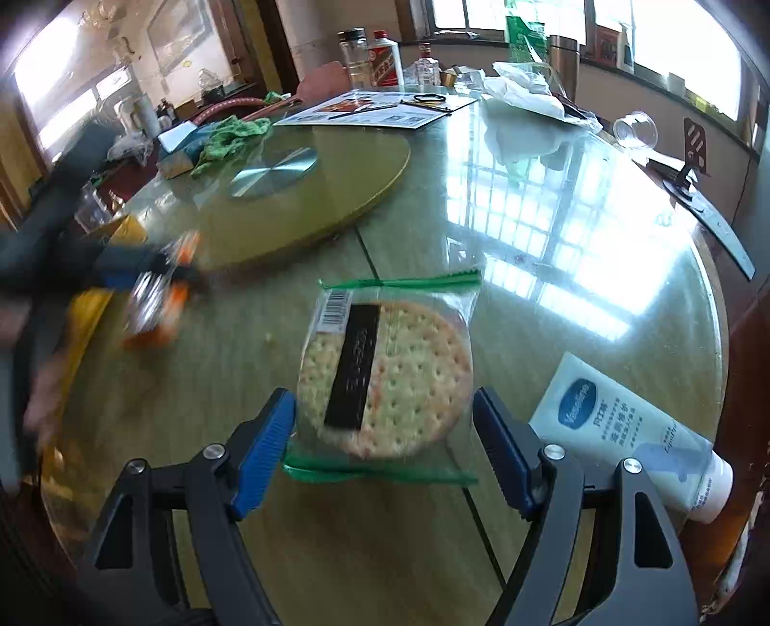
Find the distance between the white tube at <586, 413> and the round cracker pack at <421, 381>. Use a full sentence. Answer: Between the white tube at <586, 413> and the round cracker pack at <421, 381>, the distance is 3.8 inches.
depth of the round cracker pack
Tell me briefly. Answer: The round cracker pack sits 4.1 inches from the camera.
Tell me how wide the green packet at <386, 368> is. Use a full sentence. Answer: To fit around the green packet at <386, 368>, the fingers should spread 2.6 inches.
